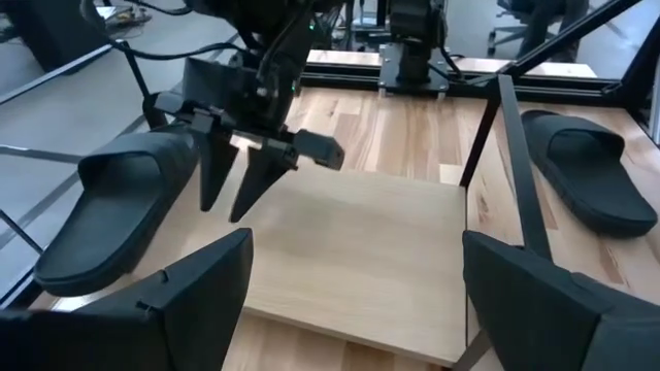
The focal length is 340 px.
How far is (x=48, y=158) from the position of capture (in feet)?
6.682

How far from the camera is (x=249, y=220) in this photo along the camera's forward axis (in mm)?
352

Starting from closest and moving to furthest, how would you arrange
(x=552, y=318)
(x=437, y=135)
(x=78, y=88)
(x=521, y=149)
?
(x=552, y=318) → (x=521, y=149) → (x=437, y=135) → (x=78, y=88)

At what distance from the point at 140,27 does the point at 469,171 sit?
14.578 feet

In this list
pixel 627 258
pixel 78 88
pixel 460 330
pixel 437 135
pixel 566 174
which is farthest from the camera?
pixel 78 88

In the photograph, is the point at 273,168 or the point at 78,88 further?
the point at 78,88

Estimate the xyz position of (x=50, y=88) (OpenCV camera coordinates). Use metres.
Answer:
(-2.326, -0.827, 2.724)

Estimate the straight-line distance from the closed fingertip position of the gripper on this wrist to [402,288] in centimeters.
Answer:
19.8

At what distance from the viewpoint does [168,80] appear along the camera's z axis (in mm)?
2772

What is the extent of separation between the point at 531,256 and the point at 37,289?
0.445 metres

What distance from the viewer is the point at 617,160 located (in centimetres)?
42.8

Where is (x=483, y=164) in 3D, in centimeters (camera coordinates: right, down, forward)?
(21.8, -3.5, 48.1)

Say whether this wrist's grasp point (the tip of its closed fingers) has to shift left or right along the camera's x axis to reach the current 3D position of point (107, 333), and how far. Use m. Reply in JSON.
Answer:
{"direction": "left", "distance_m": 0.042}

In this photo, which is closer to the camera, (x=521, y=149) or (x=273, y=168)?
(x=521, y=149)

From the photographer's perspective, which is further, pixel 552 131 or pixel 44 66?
pixel 44 66

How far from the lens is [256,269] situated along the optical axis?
0.306 m

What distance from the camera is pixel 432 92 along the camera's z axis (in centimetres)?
61.3

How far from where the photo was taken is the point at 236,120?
0.282 m

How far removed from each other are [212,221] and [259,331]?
0.122 meters

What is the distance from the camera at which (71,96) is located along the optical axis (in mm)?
2614

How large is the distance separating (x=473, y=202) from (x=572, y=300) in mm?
387

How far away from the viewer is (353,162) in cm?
49.3

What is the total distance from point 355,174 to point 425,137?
19.2 centimetres

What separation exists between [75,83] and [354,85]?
313.2 centimetres

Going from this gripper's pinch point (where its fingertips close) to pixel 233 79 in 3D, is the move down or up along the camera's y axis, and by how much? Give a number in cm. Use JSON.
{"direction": "up", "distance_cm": 10.6}

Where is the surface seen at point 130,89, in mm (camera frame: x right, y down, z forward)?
(-1636, -805, 2687)

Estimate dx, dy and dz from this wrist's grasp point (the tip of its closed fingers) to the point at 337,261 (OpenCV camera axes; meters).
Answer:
(-0.005, 0.049, 0.201)
